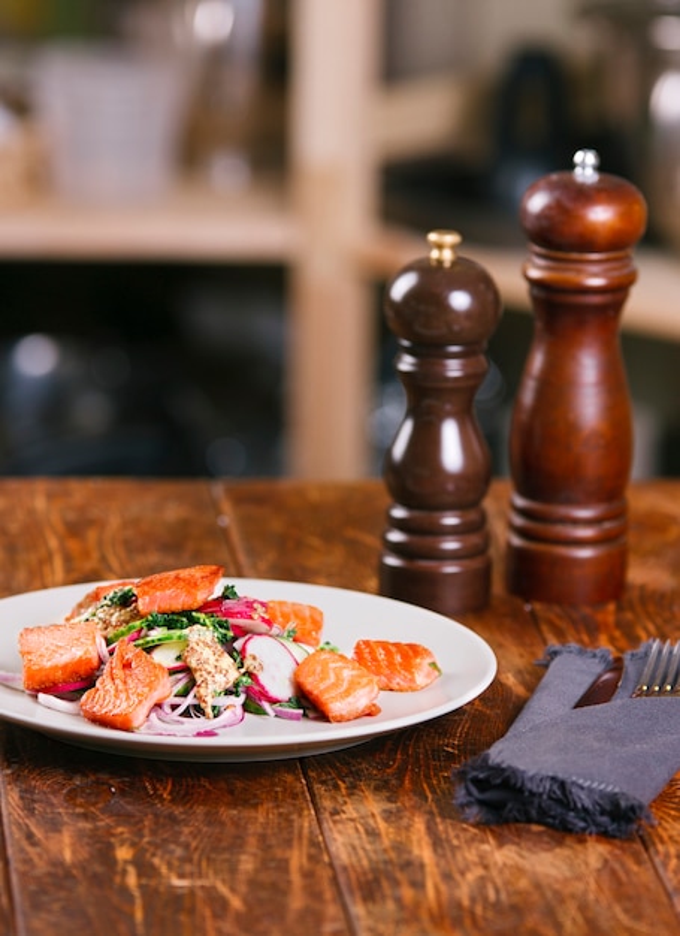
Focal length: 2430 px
distance from camera to the fork tine at (649,670)?
(A) 60.3cm
(B) 108.2cm
B
The tall wooden pepper grinder at (574,388) and the grilled salmon piece at (126,690): which is further from the camera?
(A) the grilled salmon piece
(B) the tall wooden pepper grinder
B
which one closer to camera, point (250,534) or the radish slice at (269,667)?
(A) point (250,534)
(B) the radish slice at (269,667)
B
Please estimate how far the grilled salmon piece at (126,690) lies from the fork tine at (649,670).
(A) 7.0cm
(B) 13.2cm
(C) 3.7cm
(D) 24.8cm
D
